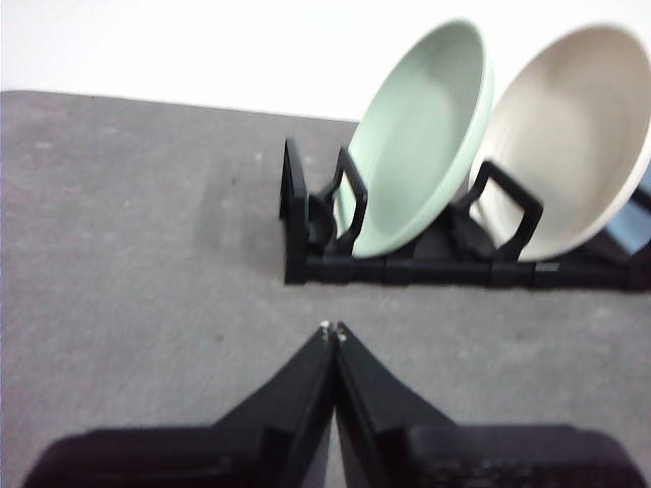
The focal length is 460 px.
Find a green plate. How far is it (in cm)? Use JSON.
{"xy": [423, 138], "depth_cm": 38.6}
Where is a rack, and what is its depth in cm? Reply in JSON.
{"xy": [408, 268], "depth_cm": 37.7}
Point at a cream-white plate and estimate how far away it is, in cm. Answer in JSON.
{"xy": [576, 142], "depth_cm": 40.5}
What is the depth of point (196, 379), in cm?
27.1
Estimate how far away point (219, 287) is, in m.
0.345
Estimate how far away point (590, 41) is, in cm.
38.7
